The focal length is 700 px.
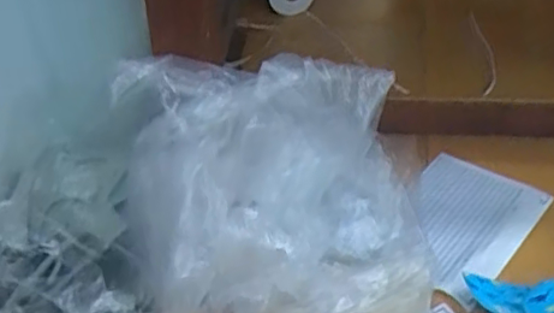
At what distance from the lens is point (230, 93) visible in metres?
0.577

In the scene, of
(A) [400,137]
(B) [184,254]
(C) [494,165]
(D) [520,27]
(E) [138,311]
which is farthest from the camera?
(D) [520,27]

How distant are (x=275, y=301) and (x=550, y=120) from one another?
30.4 centimetres

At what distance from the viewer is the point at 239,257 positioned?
55.9 centimetres

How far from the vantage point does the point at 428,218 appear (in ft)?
2.554

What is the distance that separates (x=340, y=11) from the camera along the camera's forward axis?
1.281 m

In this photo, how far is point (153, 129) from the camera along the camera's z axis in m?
0.585

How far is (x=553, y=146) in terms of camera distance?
0.879 m

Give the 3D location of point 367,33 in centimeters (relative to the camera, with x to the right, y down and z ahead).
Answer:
(16.8, -23.0, 130.3)

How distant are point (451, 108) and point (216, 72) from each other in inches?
8.86

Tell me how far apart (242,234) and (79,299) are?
153 mm

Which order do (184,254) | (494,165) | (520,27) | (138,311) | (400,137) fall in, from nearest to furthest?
1. (184,254)
2. (138,311)
3. (400,137)
4. (494,165)
5. (520,27)

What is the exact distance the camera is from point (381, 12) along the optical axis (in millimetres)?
1308

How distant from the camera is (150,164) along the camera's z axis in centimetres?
60.7

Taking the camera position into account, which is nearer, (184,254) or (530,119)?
(184,254)

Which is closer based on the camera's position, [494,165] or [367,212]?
[367,212]

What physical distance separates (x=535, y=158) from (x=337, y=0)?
0.545 meters

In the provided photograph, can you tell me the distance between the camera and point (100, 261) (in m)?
0.593

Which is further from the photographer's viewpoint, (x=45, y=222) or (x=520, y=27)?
(x=520, y=27)

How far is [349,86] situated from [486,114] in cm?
15.3

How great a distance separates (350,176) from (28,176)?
0.289 metres

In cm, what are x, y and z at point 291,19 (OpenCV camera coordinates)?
(2.5, -23.6, 121.2)

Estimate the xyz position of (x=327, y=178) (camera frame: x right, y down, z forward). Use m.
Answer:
(0.044, 0.019, 0.609)
